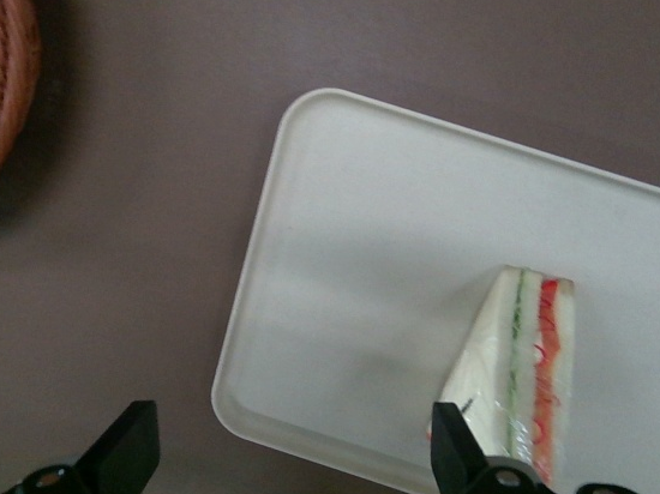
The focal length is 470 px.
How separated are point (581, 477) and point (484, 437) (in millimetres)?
161

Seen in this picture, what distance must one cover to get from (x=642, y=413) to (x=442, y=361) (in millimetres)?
144

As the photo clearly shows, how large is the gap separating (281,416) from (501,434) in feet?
0.594

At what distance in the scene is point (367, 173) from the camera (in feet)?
1.022

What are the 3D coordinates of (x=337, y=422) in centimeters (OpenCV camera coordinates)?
(0.6, 13.5, 35.2)

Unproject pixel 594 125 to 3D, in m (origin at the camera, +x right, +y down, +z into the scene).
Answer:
(0.165, -0.076, 0.290)

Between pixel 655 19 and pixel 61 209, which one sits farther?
pixel 61 209

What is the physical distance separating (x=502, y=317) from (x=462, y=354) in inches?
1.90

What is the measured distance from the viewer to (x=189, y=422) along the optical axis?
37.0 cm

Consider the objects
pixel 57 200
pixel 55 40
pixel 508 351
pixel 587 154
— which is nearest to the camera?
pixel 508 351

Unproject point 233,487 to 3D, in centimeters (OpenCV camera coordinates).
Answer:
(-8.0, 19.9, 37.8)

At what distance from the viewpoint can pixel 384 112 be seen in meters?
0.303

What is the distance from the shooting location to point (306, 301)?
0.336 metres

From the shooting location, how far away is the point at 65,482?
10.2cm

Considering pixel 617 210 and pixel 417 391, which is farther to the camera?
pixel 417 391

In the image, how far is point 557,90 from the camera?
0.946 ft

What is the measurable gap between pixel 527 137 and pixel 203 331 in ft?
0.869

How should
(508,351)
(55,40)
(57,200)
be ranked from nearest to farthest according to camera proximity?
(508,351) → (55,40) → (57,200)

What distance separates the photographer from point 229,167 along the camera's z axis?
32.4cm

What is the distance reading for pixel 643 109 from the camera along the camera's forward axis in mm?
284

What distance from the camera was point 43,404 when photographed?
15.08 inches

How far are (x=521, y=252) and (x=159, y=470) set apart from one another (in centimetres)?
33.5

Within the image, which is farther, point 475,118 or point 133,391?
point 133,391
